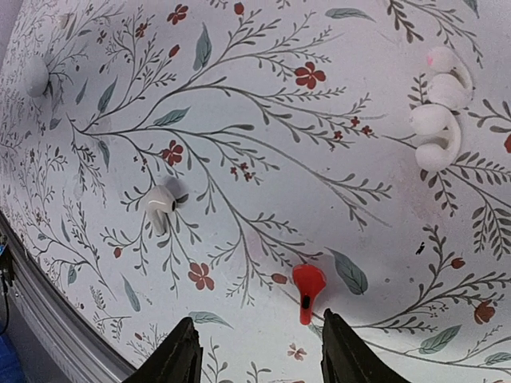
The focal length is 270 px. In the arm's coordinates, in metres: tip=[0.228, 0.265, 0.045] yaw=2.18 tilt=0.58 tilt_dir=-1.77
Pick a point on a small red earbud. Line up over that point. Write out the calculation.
Small red earbud: pixel (309, 278)
Where the gripper would land: (291, 292)
Gap right in the image ~ 0.010 m
Gap up in the image ~ 0.009 m
Image right, in the arm's axes = (cos(yaw), sin(yaw)) = (cos(2.18), sin(2.18)) = (-0.572, 0.820)
Image up, in the arm's axes = (-sin(yaw), cos(yaw)) = (-0.820, -0.572)
Move = gap right * image right + gap up * image up = 0.010 * (-0.572, 0.820) + 0.009 * (-0.820, -0.572) = (-0.013, 0.003) m
New position = tip + move = (0.228, 0.265) + (-0.013, 0.003) = (0.215, 0.268) m
Length of the move = sqrt((-0.013)**2 + 0.003**2) = 0.013 m
Lined up already (within 0.02 m)? 0.013 < 0.02, so yes
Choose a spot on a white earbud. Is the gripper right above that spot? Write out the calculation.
White earbud: pixel (429, 119)
Where the gripper would land: (291, 292)
Gap right in the image ~ 0.062 m
Gap up in the image ~ 0.077 m
Image right, in the arm's axes = (cos(yaw), sin(yaw)) = (cos(2.18), sin(2.18)) = (-0.572, 0.820)
Image up, in the arm's axes = (-sin(yaw), cos(yaw)) = (-0.820, -0.572)
Move = gap right * image right + gap up * image up = 0.062 * (-0.572, 0.820) + 0.077 * (-0.820, -0.572) = (-0.099, 0.007) m
New position = tip + move = (0.228, 0.265) + (-0.099, 0.007) = (0.129, 0.272) m
Length of the move = sqrt((-0.099)**2 + 0.007**2) = 0.099 m
Lined up (within 0.02 m)? 0.099 >= 0.02, so no
